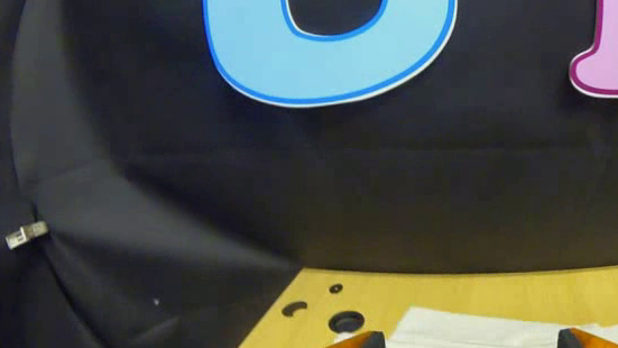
Pick the nearer of point column 467, row 115 and point column 362, row 189. Use a full sentence. For point column 467, row 115 versus point column 362, row 189, closer to the camera is point column 467, row 115.
Distance between point column 488, row 104 and point column 508, row 126 please
Use a full sentence. Between point column 488, row 104 and point column 508, row 126, the distance is 3.6cm.
Need depth of point column 488, row 104 from the camera. Use a full sentence. From the viewpoint of this photo, point column 488, row 104 is 32.8cm away.
For this image, determine the depth of point column 508, row 126. Use a full sentence. In camera coordinates, point column 508, row 126 has a depth of 33.0cm.
I want to know how far point column 492, row 75 is from the camera. Use a full sentence. The distance from the camera to point column 492, row 75 is 31.0cm.
Tell me the distance from the viewpoint to point column 522, row 138. Use a full sentence. Point column 522, row 138 appears at a camera distance of 33.2cm.
Point column 481, row 310 and point column 492, row 75: distance? Use a full sentence. Point column 492, row 75 lies at a distance from point column 481, row 310 of about 36.3cm.
If you measured straight from point column 467, row 115 to point column 362, row 189 with a ruler, what would you get? Use a full sentence. The actual distance between point column 467, row 115 and point column 362, row 189 is close to 17.7cm.
